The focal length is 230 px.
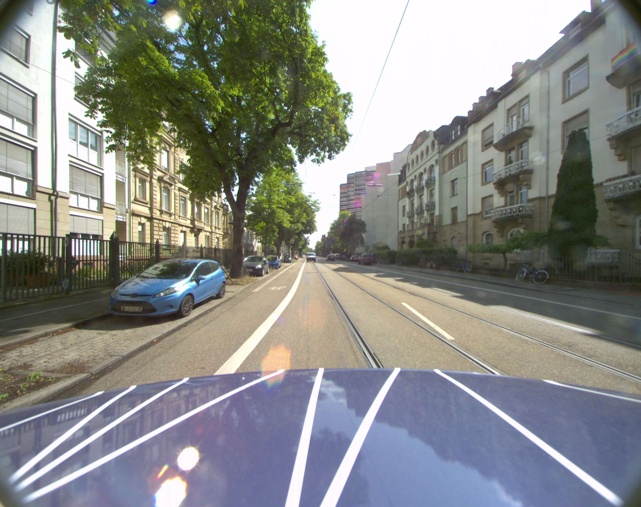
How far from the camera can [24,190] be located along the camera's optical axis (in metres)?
11.3

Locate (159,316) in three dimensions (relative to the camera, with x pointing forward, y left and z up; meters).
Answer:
(5.18, 3.74, -1.40)

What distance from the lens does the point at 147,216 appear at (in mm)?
19276

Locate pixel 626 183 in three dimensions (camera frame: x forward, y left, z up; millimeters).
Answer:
(11694, -15835, 3785)

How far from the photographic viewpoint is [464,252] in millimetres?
26139

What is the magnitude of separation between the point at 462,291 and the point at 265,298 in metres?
8.54

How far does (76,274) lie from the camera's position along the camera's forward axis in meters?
7.92

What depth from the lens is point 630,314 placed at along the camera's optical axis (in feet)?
21.2

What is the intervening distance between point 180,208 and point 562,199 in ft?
99.9

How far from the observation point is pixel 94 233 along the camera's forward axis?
48.4ft

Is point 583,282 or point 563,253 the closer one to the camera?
point 583,282

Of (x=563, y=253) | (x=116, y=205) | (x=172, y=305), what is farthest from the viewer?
(x=116, y=205)

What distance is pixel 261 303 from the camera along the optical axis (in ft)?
25.9

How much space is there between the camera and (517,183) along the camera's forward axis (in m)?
19.0

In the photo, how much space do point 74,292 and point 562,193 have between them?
861 inches

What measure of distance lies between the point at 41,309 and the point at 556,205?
20.8 m

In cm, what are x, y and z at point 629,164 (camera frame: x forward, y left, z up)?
(1240, -1693, 501)

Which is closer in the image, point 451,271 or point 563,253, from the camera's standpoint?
point 563,253

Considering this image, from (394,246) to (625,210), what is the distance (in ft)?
127

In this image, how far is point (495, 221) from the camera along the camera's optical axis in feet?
66.3

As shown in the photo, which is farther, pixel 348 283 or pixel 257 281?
pixel 257 281

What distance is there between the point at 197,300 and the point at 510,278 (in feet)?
53.4

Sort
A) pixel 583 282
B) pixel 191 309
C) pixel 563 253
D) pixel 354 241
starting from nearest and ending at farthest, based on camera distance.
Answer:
pixel 191 309, pixel 583 282, pixel 563 253, pixel 354 241
